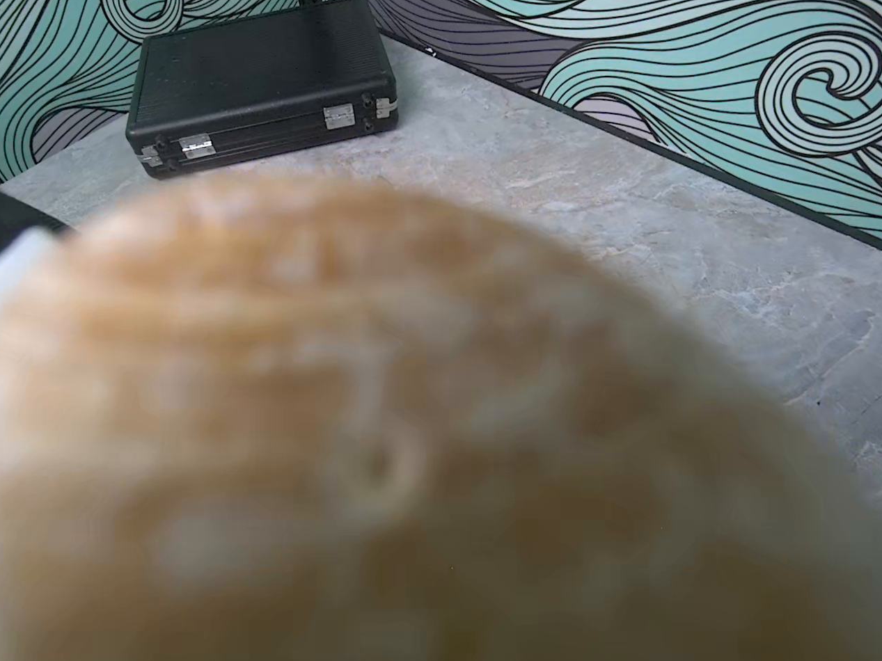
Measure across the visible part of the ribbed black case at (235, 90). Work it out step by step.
Physical size: about 30.1 cm
Opposite edges: (129, 112), (388, 60)
Size in the image = sqrt((388 - 129)^2 + (112 - 60)^2) = 264 px
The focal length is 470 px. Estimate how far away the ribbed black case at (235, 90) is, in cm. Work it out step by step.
Depth = focal length * physical size / size in the image = 470 * 30.1 / 264 = 53.6 cm
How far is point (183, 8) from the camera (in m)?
0.665
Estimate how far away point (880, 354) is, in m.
0.373
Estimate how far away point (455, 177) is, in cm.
52.2
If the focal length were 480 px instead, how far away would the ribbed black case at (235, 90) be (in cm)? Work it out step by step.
Depth = focal length * physical size / size in the image = 480 * 30.1 / 264 = 54.7 cm
